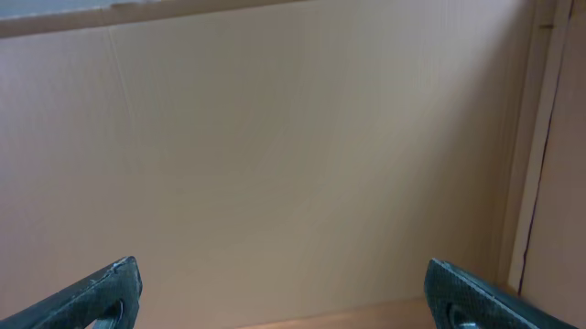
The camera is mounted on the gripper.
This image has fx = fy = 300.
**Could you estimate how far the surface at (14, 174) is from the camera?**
In camera coordinates, the surface at (14, 174) has a depth of 606 mm.

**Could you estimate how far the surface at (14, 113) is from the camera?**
Relative to the camera, the surface at (14, 113) sits at a depth of 568 mm.

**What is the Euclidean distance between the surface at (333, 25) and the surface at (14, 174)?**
The distance of the surface at (333, 25) from the surface at (14, 174) is about 710 mm.

